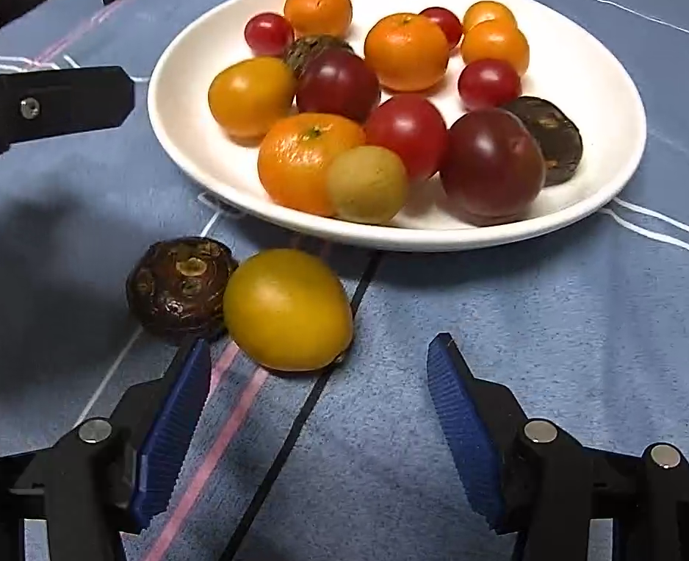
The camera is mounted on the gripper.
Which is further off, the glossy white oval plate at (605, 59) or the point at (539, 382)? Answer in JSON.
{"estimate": "glossy white oval plate at (605, 59)"}
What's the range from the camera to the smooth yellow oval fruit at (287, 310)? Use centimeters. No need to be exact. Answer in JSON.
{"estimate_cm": 13}
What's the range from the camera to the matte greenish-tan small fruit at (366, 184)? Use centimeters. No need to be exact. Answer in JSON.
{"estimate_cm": 13}
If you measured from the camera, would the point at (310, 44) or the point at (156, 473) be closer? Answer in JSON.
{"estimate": "point at (156, 473)"}
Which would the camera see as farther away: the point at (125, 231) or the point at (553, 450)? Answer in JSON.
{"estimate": "point at (125, 231)"}
